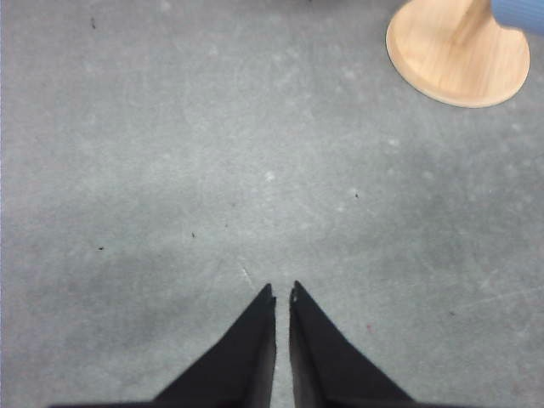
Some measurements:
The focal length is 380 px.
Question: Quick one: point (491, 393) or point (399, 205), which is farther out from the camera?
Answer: point (399, 205)

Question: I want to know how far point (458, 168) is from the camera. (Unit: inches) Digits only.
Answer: 14.5

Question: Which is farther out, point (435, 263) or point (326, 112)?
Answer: point (326, 112)

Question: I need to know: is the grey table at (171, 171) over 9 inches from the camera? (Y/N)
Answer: Y

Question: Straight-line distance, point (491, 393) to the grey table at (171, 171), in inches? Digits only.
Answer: 12.4

